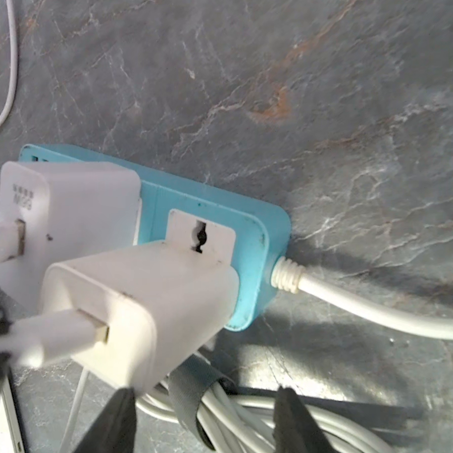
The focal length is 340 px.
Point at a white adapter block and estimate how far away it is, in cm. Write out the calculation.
Position in the image: (156, 289)
Edge pixels: (103, 253), (188, 355)
Size in the image = sqrt((188 - 103)^2 + (355 - 253)^2) = 133 px
Real size: about 4.2 cm
Distance from the camera = focal length * real size / size in the image = 340 * 4.2 / 133 = 10.7 cm
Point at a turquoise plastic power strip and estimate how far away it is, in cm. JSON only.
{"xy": [257, 219], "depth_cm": 13.2}
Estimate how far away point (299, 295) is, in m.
0.160
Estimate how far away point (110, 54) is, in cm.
19.6
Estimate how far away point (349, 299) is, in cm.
13.6
